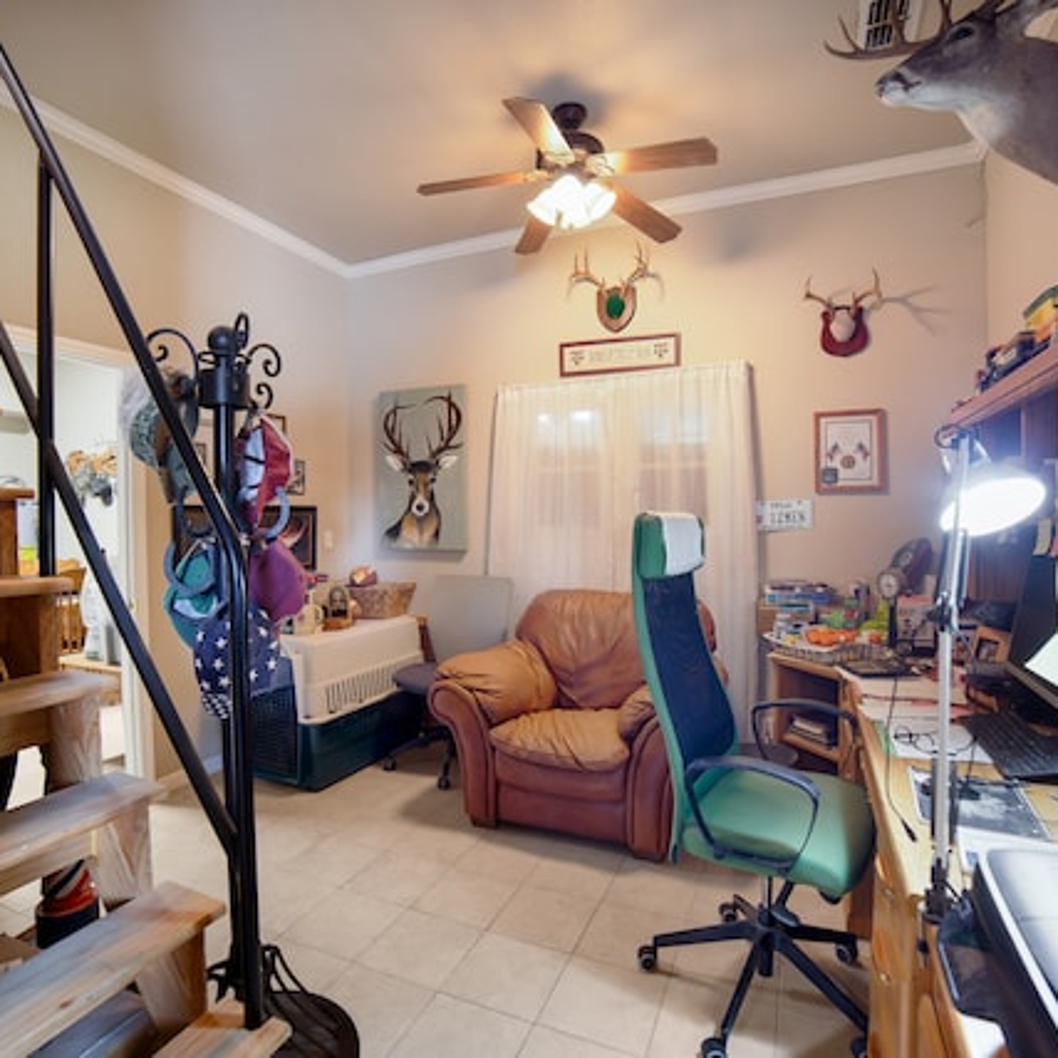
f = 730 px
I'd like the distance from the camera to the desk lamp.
Relative to the camera, the desk lamp sits at a depth of 1.04 m.
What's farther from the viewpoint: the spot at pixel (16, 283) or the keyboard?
Measured from the camera, the farther of the spot at pixel (16, 283) and the keyboard is the spot at pixel (16, 283).
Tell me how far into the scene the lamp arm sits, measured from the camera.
Relative to the camera, the lamp arm sits at a depth of 0.95 m.
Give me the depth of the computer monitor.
The range from the camera to the computer monitor is 1.51 m.
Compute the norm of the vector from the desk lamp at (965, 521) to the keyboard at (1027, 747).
The segment joining the desk lamp at (965, 521) and the keyboard at (1027, 747) has a length of 0.59 m.
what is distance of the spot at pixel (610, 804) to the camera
From the lens, the spot at pixel (610, 804) is about 2.25 m away.
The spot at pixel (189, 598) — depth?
The scene depth at the spot at pixel (189, 598) is 1.45 m.
